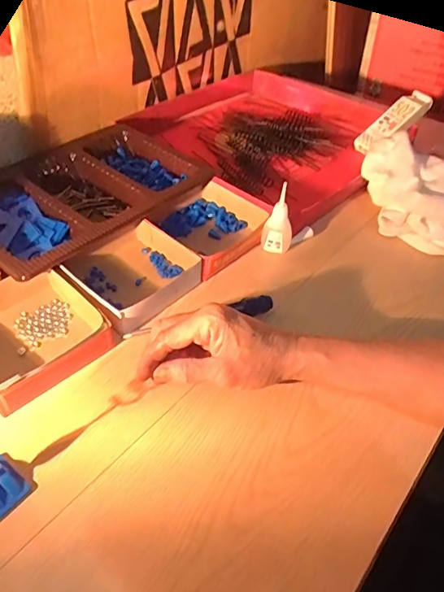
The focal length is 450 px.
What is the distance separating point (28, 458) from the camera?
14.79 inches

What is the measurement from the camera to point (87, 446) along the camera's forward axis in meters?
0.376

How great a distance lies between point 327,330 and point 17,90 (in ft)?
1.506

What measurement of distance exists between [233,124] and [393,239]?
32.0 centimetres

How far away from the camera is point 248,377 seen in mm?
388

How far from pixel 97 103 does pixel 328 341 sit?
1.548 ft

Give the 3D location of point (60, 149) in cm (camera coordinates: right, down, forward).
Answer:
(-21.6, -19.6, 60.9)

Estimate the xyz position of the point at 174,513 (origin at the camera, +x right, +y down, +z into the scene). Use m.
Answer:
(-0.036, 0.165, 0.344)

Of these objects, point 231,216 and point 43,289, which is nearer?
point 43,289

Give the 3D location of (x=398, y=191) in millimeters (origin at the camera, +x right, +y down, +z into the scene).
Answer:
(223, -133, 577)

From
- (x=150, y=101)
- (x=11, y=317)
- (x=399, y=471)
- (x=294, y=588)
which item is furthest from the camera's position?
(x=150, y=101)

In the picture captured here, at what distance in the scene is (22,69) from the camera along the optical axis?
51.4 cm

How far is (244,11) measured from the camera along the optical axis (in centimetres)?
74.2

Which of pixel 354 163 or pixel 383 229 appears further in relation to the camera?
pixel 354 163

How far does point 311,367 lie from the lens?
0.394m

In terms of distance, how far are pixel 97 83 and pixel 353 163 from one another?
1.308ft

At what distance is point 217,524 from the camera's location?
34.3cm

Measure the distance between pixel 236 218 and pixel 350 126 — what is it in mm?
326

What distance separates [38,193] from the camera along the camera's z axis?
544mm

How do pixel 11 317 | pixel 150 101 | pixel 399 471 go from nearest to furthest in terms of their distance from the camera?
pixel 399 471 < pixel 11 317 < pixel 150 101

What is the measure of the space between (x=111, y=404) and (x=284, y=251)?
273 millimetres

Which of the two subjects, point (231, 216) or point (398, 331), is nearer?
point (398, 331)

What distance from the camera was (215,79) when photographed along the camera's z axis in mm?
784
